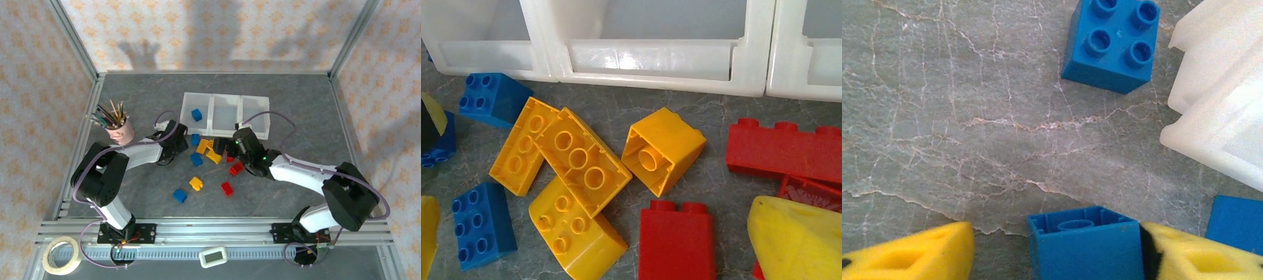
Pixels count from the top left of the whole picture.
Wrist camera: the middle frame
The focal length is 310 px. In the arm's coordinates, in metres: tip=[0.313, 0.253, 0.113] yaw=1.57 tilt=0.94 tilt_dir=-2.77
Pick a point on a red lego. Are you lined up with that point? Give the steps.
Red lego: pixel (677, 244)
Spot straight below the gripper: (655, 216)
Gap right in the image ≈ 0.009 m
Gap up in the image ≈ -0.012 m
Image right, in the arm's axes = (cos(yaw), sin(yaw)) = (cos(1.57), sin(1.57)) = (0.001, 1.000)
Image up, in the arm's axes = (-sin(yaw), cos(yaw)) = (-1.000, 0.001)
Move = gap right · image right + gap up · image up = 0.009 · (0.001, 1.000) + (-0.012) · (-1.000, 0.001) = (0.012, 0.009) m
New position = tip + move = (0.313, 0.253) + (0.012, 0.009) = (0.325, 0.262) m
Length of the move = √(0.012² + 0.009²) = 0.015 m
Lined up (within 0.02 m)? 0.015 < 0.02, so yes
